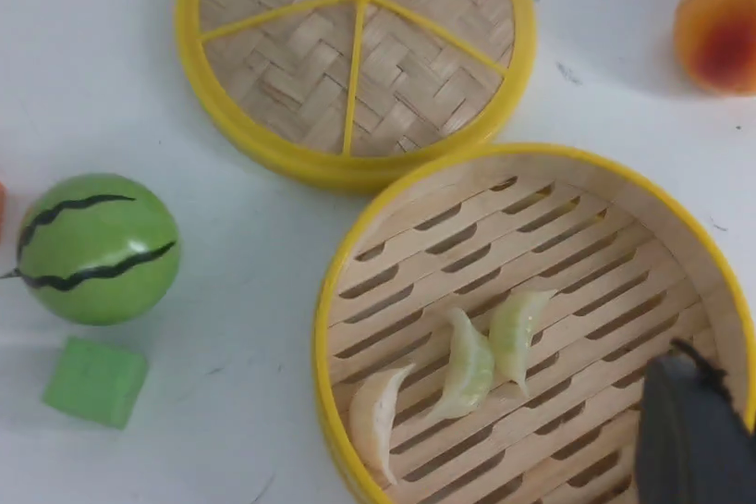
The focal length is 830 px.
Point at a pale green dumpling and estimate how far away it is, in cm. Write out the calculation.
Position in the image: (516, 316)
Opposite edges: (504, 378), (527, 291)
Span in pixels = √((527 − 504)² + (378 − 291)²) = 90 px
Physical span ≈ 4.7 cm
Distance from the camera = focal length × physical span ÷ span in pixels = 830 × 4.7 ÷ 90 = 43.3 cm
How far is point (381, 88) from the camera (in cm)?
48.4
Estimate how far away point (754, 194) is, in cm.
52.0
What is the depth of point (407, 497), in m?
0.402
